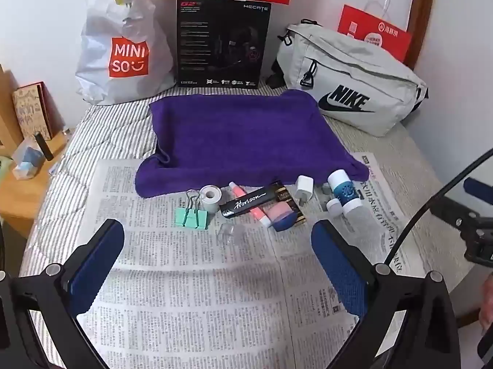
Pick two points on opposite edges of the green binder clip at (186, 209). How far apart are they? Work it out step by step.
Actual span: about 4.1 cm
Endpoints: (175, 208), (206, 211)
Apparent span = sqrt((206 - 175)^2 + (211 - 208)^2) = 31 px
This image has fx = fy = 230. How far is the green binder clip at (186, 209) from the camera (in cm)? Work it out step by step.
Depth = focal length * actual span / apparent span = 230 * 4.1 / 31 = 30.4 cm
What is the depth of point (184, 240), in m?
0.277
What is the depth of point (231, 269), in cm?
24.9
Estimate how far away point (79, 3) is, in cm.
42.3
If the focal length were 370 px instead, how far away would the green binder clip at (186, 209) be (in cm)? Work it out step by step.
Depth = focal length * actual span / apparent span = 370 * 4.1 / 31 = 48.9 cm
